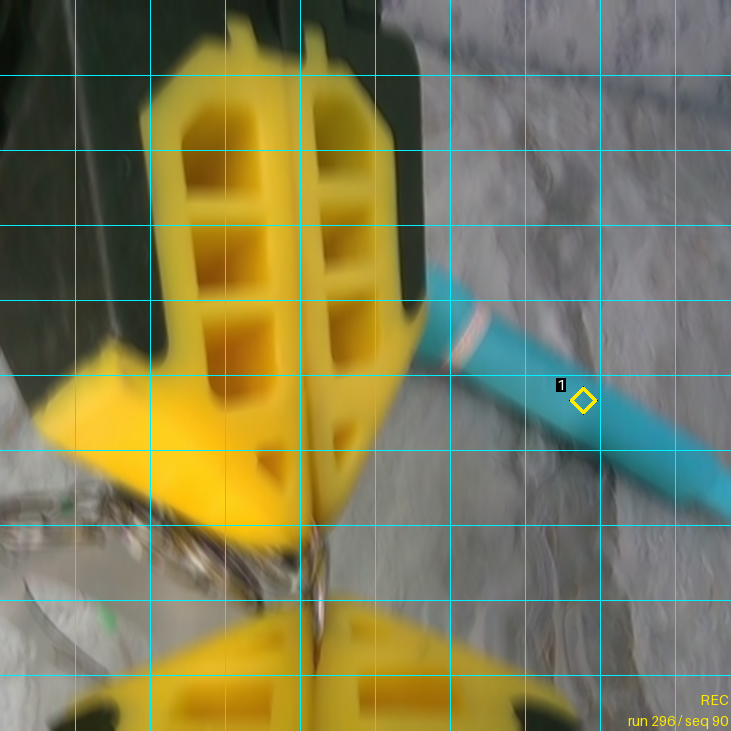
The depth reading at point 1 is 31 centimeters.
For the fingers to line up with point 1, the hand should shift 13 centimeters to the right.
